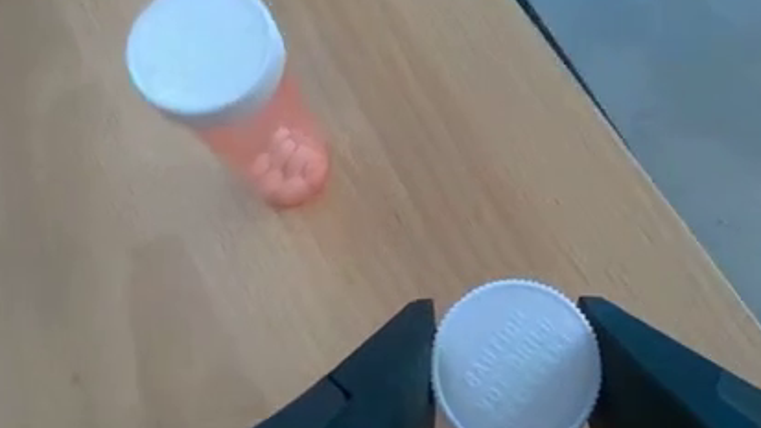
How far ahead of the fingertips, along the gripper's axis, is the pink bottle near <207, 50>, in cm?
1.0

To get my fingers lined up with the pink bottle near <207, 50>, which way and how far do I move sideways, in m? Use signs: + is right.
-0.054

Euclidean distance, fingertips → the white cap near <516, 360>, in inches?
0.8

